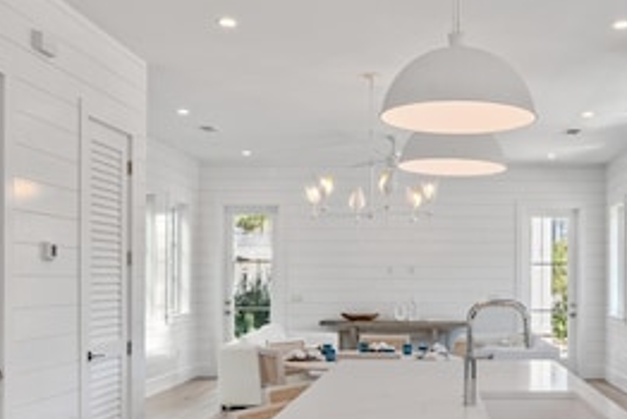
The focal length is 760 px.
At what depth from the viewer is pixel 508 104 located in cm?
212

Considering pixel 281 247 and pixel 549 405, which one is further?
pixel 281 247

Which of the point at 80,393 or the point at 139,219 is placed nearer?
the point at 80,393

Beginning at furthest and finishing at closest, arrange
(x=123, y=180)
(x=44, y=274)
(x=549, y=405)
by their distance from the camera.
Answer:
(x=123, y=180)
(x=44, y=274)
(x=549, y=405)

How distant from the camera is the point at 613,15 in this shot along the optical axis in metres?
4.14

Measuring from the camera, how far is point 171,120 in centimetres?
751

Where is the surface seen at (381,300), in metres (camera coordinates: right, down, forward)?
(0.86, 1.12, 9.28)

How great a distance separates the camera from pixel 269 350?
6342 millimetres

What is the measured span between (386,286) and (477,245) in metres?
1.23

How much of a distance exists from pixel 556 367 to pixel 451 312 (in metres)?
5.83

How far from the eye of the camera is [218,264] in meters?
9.65

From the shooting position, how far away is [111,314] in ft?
16.6

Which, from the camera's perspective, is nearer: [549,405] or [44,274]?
[549,405]

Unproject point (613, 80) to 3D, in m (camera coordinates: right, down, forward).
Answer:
(2.22, -0.96, 5.43)

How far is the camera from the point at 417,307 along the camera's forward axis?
30.0 ft

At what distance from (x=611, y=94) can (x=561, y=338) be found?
164 inches

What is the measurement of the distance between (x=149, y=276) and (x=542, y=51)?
200 inches

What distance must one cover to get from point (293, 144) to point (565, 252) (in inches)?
143

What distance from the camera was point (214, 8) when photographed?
4430mm

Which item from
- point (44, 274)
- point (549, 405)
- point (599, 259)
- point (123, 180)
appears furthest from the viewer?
point (599, 259)

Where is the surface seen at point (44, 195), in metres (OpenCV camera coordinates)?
(-1.35, -0.06, 4.29)

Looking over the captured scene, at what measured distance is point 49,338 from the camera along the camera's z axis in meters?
4.29

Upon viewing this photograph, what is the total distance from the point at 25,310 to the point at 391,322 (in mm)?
5018
